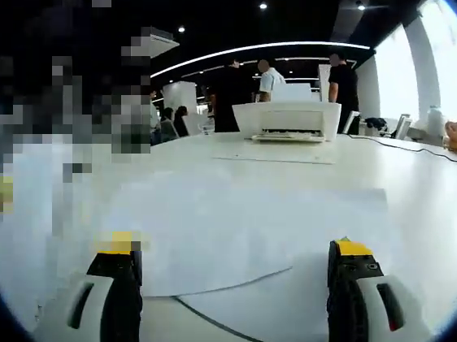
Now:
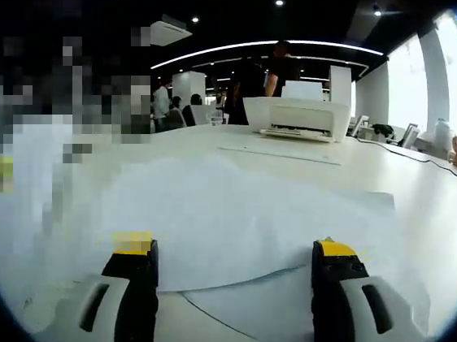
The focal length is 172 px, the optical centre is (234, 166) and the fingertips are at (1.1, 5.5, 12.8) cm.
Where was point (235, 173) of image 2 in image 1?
[227, 182]
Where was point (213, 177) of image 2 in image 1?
[206, 187]
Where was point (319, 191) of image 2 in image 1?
[310, 193]
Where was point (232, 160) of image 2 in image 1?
[224, 169]
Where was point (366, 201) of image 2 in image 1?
[358, 199]
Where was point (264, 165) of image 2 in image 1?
[256, 171]
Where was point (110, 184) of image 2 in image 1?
[107, 201]
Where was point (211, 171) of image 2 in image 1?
[203, 181]
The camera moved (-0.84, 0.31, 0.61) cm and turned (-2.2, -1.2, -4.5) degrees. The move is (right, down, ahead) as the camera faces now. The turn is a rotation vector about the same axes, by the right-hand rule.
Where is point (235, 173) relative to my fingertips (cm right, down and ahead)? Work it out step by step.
Same point in image 1: (227, 182)
Lens distortion: small
With the camera's turn undone = (227, 182) rotated by (2.2, 1.2, 4.5) degrees = (230, 175)
Disparity in x = 230 - 235 = -5 px, too small to triangulate
Estimated depth ≈ 26.9 cm
Right of the camera = (x - centre x) * depth / focal length = (235 - 234) * 26.9 / 172 = 0.2 cm
Down from the camera = (y - centre y) * depth / focal length = (173 - 166) * 26.9 / 172 = 1.1 cm
Offset = (right, down, depth) - fingertips = (0.2, 1.1, 26.9) - (1.1, 5.5, 12.8) = (-0.9, -4.4, 14.1) cm
Between the fingers? no
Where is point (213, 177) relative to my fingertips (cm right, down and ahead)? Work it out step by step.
Same point in image 1: (206, 187)
Lens distortion: small
With the camera's turn undone = (206, 187) rotated by (2.2, 1.2, 4.5) degrees = (208, 178)
Disparity in x = 208 - 213 = -5 px, too small to triangulate
Estimated depth ≈ 25.5 cm
Right of the camera = (x - centre x) * depth / focal length = (213 - 234) * 25.5 / 172 = -3.1 cm
Down from the camera = (y - centre y) * depth / focal length = (177 - 166) * 25.5 / 172 = 1.6 cm
Offset = (right, down, depth) - fingertips = (-3.1, 1.6, 25.5) - (1.1, 5.5, 12.8) = (-4.2, -3.9, 12.7) cm
Between the fingers? no
